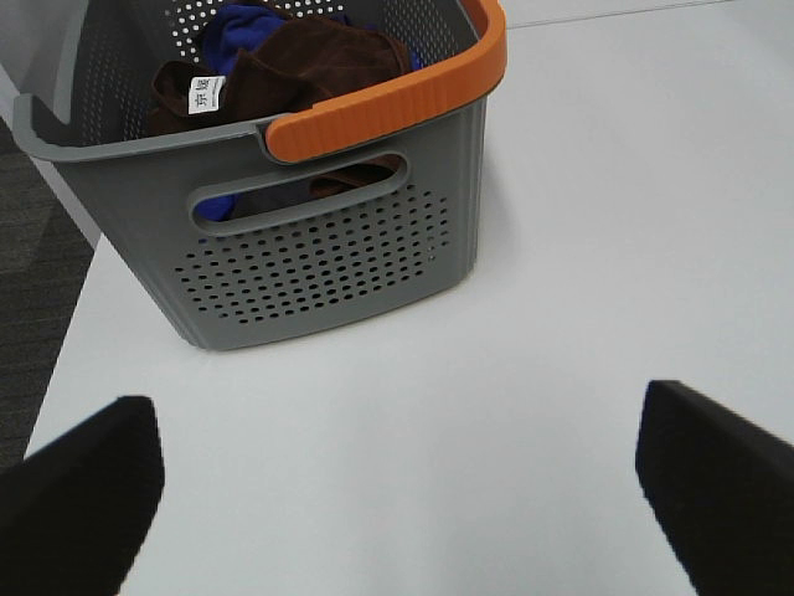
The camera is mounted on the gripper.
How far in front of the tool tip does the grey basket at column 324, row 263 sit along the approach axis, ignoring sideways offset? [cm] Still 26.0 centimetres.
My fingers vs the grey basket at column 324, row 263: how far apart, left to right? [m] Approximately 0.040 metres to the left.
